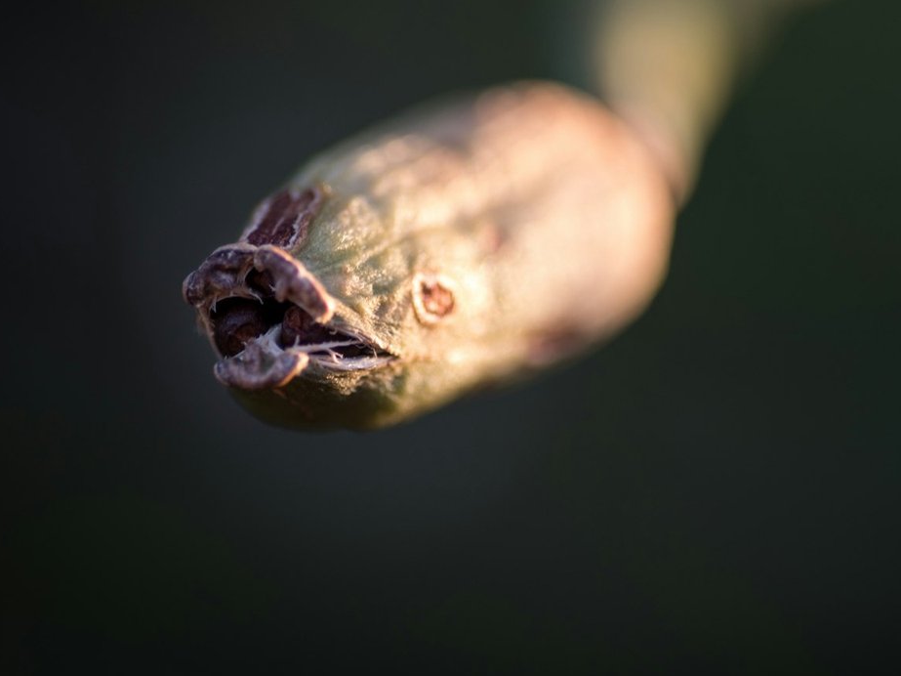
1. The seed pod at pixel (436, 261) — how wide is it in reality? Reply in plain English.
The span of the seed pod at pixel (436, 261) from edge to edge is 1.1 centimeters.
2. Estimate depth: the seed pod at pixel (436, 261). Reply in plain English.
The seed pod at pixel (436, 261) has a depth from the camera of 5.8 centimeters.
